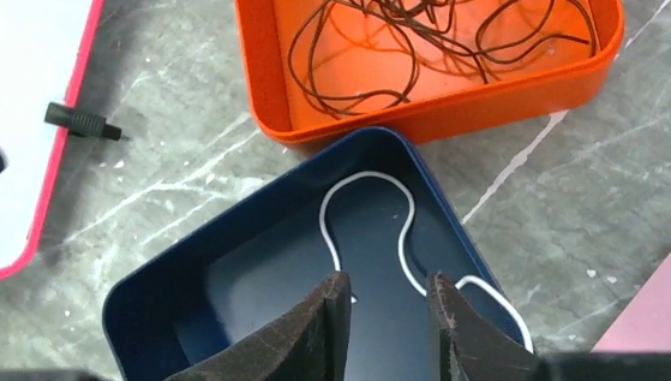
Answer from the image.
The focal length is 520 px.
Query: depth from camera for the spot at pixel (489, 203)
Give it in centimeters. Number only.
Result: 28.2
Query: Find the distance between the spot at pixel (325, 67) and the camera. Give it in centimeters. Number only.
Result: 32.6
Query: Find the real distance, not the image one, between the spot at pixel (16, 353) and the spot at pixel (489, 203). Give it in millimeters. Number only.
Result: 323
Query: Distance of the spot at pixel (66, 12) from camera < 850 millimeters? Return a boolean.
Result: True
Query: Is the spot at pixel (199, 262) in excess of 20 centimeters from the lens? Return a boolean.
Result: True
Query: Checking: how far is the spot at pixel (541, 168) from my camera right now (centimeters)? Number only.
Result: 27.6
